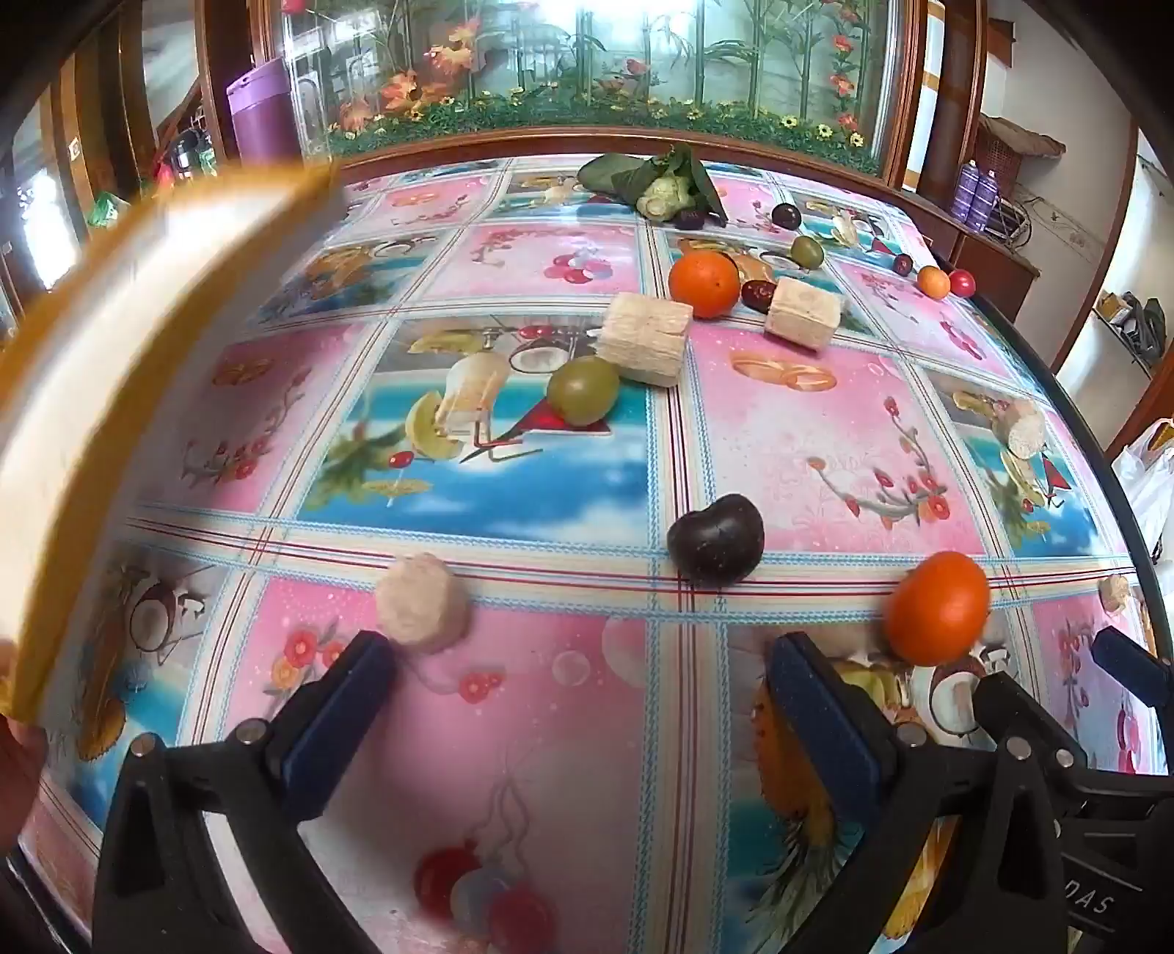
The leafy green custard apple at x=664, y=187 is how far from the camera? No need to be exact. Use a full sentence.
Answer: The distance between the lens and the leafy green custard apple at x=664, y=187 is 28 centimeters.
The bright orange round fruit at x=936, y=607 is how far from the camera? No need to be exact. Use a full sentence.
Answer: The distance between the lens and the bright orange round fruit at x=936, y=607 is 9 centimeters.
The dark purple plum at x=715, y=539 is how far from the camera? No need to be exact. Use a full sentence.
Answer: The distance between the lens and the dark purple plum at x=715, y=539 is 11 centimeters.
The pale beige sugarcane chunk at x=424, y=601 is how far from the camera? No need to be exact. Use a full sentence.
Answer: The distance between the lens and the pale beige sugarcane chunk at x=424, y=601 is 10 centimeters.
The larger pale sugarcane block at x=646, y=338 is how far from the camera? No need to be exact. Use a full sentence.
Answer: The distance between the lens and the larger pale sugarcane block at x=646, y=338 is 15 centimeters.
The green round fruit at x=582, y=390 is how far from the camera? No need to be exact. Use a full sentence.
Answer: The distance between the lens and the green round fruit at x=582, y=390 is 15 centimeters.
